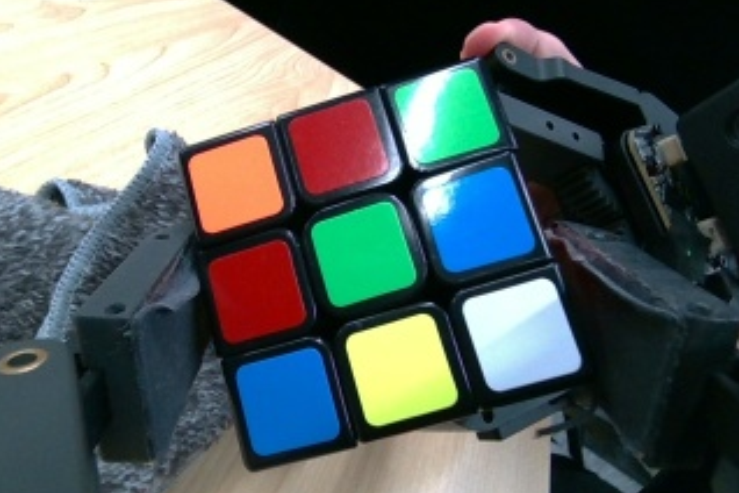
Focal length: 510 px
Operator: Measure the width of the colour-tiled puzzle cube from the image.
A: 42 mm B: 137 mm C: 92 mm D: 62 mm
Robot: D: 62 mm
Operator: Work out how far the colour-tiled puzzle cube is from the camera's viewpoint.
A: 139 mm B: 286 mm C: 97 mm D: 199 mm
Robot: C: 97 mm
